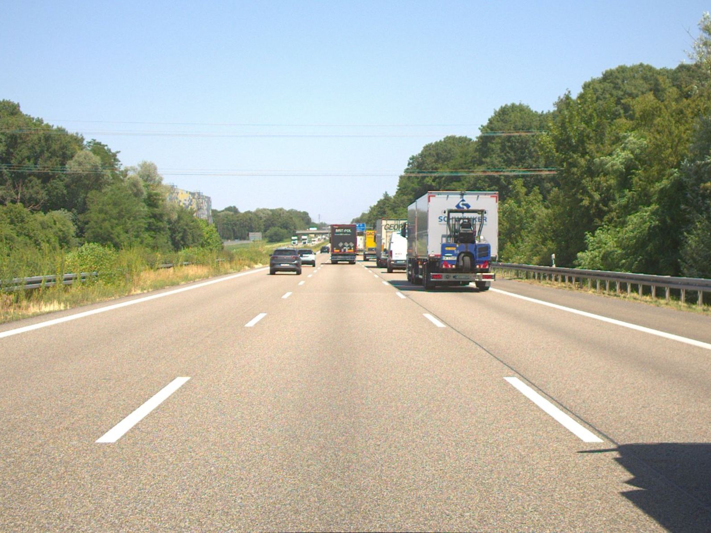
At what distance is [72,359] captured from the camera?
20317mm

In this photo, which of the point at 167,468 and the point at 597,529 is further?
the point at 167,468

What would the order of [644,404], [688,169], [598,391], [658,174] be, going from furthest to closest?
[658,174], [688,169], [598,391], [644,404]

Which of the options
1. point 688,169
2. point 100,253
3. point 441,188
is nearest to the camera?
point 100,253

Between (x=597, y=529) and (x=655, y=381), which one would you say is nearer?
(x=597, y=529)

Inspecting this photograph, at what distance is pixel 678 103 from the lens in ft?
187

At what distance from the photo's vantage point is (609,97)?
75518mm

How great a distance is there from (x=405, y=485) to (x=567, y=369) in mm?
9819

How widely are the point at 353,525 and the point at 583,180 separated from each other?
6779 cm

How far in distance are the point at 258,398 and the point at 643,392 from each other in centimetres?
417

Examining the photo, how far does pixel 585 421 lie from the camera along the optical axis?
13.4 m

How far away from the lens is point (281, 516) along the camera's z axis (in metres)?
8.83

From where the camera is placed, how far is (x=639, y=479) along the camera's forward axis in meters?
10.2

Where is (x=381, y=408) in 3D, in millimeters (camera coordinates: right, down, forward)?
(244, 1347, 14475)

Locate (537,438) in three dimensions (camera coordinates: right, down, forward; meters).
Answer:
(1.47, 1.39, 12.32)

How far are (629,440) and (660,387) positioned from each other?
5.01 metres

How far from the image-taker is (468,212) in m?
54.0

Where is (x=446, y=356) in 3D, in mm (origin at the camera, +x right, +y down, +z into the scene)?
(1262, 1247, 21171)

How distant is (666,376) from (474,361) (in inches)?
118

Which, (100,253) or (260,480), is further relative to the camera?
(100,253)

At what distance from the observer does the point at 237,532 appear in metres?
8.20

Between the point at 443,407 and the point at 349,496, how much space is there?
17.5 ft

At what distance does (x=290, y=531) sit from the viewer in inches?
328
